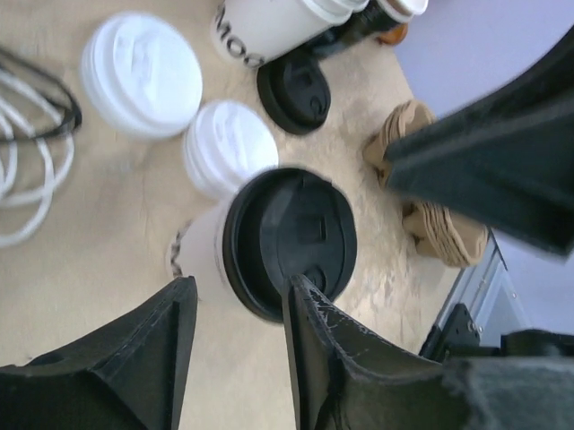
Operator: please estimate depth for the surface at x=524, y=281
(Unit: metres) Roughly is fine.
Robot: Its depth is about 0.71 metres.
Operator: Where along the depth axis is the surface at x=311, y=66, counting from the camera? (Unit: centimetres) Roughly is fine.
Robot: 41 centimetres, roughly.
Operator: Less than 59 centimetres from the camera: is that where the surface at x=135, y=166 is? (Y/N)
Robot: Y
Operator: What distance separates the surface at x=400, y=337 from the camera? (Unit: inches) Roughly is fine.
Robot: It's 18 inches away.
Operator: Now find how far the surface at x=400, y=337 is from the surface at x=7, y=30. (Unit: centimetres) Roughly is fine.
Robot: My estimate is 47 centimetres.
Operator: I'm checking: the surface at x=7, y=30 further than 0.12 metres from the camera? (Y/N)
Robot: Y
